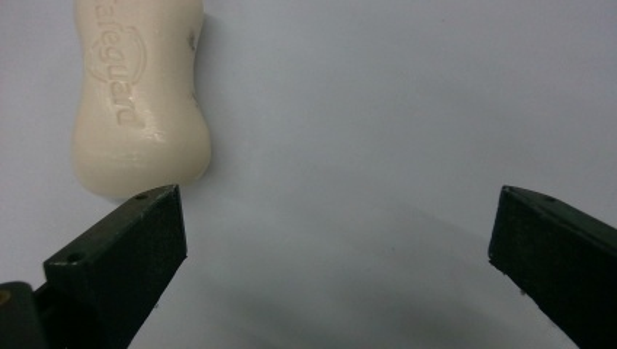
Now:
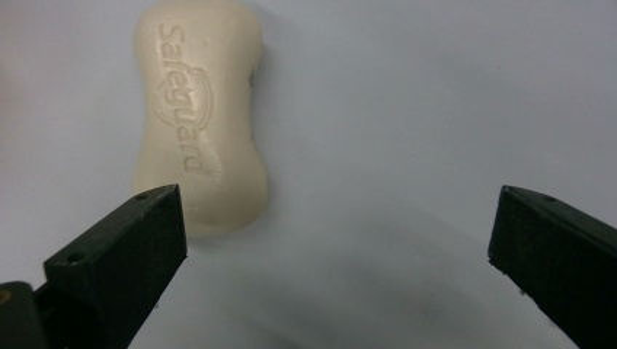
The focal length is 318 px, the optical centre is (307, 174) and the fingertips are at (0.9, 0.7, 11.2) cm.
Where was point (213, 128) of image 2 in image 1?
[147, 82]
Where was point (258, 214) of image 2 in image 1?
[200, 169]
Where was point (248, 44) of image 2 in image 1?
[186, 7]
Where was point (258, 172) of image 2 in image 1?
[199, 127]
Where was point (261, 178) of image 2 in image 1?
[202, 133]
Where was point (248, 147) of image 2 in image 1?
[187, 103]
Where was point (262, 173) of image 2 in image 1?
[204, 129]
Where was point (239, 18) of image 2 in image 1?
out of view
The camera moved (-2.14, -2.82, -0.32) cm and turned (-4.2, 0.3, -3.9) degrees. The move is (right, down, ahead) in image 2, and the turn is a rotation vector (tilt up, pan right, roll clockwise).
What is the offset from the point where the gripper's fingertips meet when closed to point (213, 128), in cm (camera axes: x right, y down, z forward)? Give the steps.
Match in image 1: (147, 82)
Lens distortion: small
Without the rotation = (147, 82) rotated by (4.2, -0.3, 3.9) degrees = (148, 45)
Disparity in y = 45 − 128 = -83 px
Pixels from centre = 45 − 174 = -129 px
Depth = (focal length × move down − pixels from centre × move ahead) ÷ disparity = (318 × (-2.82) − (-129) × (-0.32)) ÷ (-83) = (-896.76 − 41.28) ÷ (-83) = -938.04 ÷ (-83) = 11.3 cm
Right of the camera = (x − centre x) × depth ÷ focal length = (213 − 307) × 11.3 ÷ 318 = -3.3 cm
Down from the camera = (y − centre y) × depth ÷ focal length = (128 − 174) × 11.3 ÷ 318 = -1.6 cm
Offset = (right, down, depth) − fingertips = (-3.3, -1.6, 11.3) − (0.9, 0.7, 11.2) = (-4.2, -2.3, 0.1) cm
If I closed now, would that point be between the fingertips? no
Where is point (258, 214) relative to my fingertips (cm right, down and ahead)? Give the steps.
Match in image 1: (200, 169)
Lens distortion: small
Without the rotation = (200, 169) rotated by (4.2, -0.3, 3.9) degrees = (199, 138)
Disparity in y = 138 − 214 = -76 px
Pixels from centre = 138 − 174 = -36 px
Depth = (focal length × move down − pixels from centre × move ahead) ÷ disparity = (318 × (-2.82) − (-36) × (-0.32)) ÷ (-76) = (-896.76 − 11.52) ÷ (-76) = -908.28 ÷ (-76) = 12.0 cm
Right of the camera = (x − centre x) × depth ÷ focal length = (258 − 307) × 12.0 ÷ 318 = -1.8 cm
Down from the camera = (y − centre y) × depth ÷ focal length = (214 − 174) × 12.0 ÷ 318 = 1.5 cm
Offset = (right, down, depth) − fingertips = (-1.8, 1.5, 12.0) − (0.9, 0.7, 11.2) = (-2.7, 0.8, 0.8) cm
If I closed now, would that point be between the fingertips? maybe
